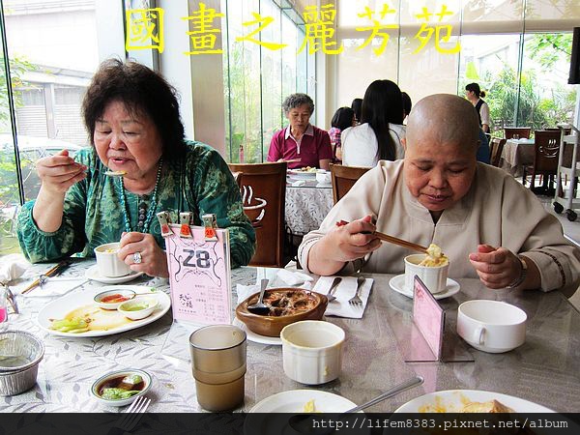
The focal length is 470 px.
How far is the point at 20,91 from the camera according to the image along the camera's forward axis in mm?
2080

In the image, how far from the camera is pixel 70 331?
100 cm

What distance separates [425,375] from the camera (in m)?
0.84

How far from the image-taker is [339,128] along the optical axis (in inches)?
247

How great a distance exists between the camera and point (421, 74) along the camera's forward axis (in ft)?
31.9

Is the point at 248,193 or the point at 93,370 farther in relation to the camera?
the point at 248,193

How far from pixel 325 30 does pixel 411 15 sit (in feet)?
5.78

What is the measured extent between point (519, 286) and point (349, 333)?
52 cm

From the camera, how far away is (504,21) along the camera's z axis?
913 cm

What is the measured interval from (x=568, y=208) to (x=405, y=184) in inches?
214

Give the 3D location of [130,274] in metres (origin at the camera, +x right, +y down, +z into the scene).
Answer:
(-0.46, 0.16, 1.37)

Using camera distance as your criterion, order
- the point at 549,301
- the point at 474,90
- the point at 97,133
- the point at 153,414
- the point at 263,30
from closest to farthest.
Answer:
1. the point at 153,414
2. the point at 549,301
3. the point at 97,133
4. the point at 263,30
5. the point at 474,90

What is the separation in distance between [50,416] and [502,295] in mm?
1036

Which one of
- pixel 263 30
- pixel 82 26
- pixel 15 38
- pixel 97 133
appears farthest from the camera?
pixel 263 30

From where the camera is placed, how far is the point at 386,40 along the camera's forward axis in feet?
32.2

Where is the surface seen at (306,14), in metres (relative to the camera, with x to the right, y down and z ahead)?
(0.32, -3.85, 8.93)

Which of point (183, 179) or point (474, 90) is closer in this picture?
point (183, 179)

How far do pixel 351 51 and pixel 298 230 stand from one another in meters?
7.56

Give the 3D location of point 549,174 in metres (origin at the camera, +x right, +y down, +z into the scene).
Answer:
(4.00, -0.66, 7.27)

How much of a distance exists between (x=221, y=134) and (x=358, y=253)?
2514 mm

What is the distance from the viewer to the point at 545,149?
694 centimetres

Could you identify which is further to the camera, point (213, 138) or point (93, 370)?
point (213, 138)

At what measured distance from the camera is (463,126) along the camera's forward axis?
1.29m
